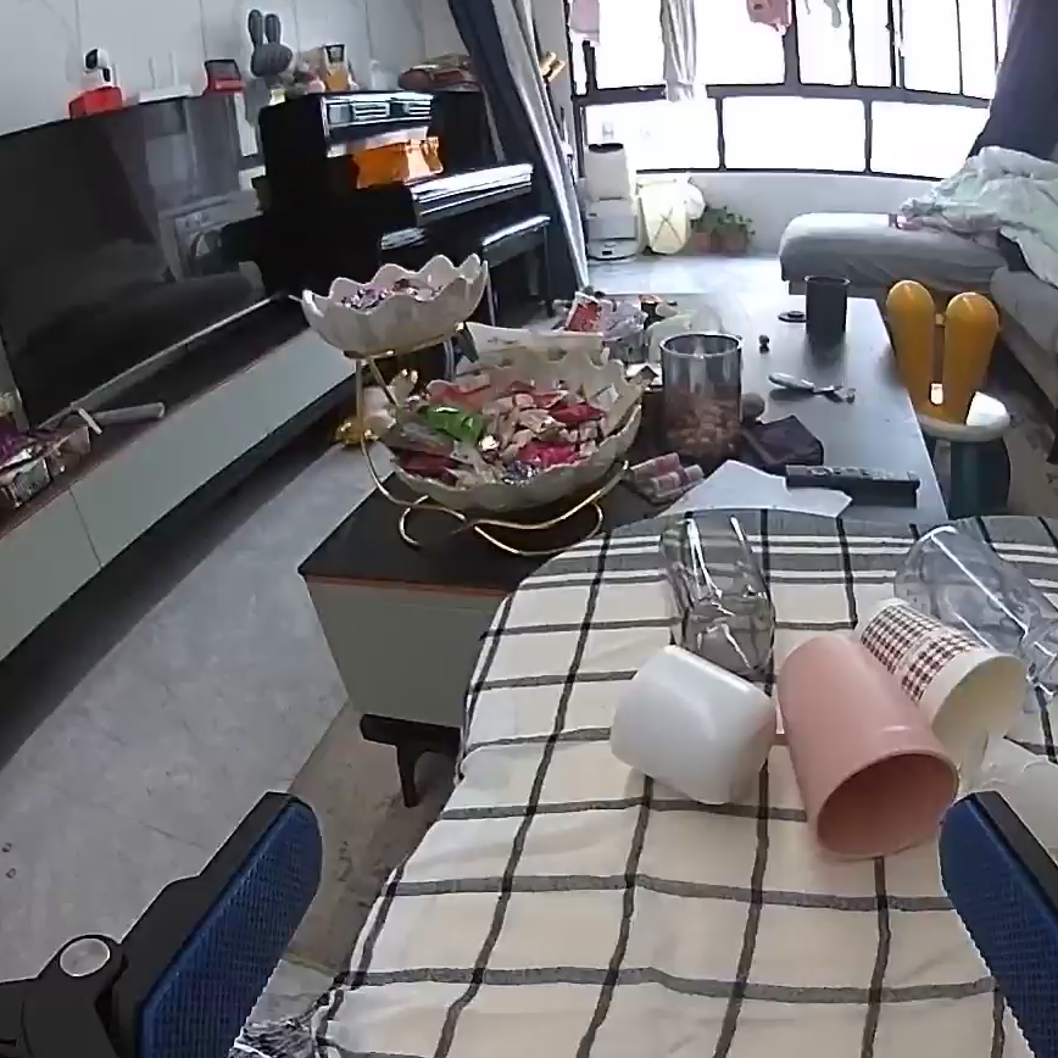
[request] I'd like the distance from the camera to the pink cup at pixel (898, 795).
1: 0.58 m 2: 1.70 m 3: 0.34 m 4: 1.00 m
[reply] 3
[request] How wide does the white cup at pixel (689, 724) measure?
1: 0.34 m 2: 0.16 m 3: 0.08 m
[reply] 3
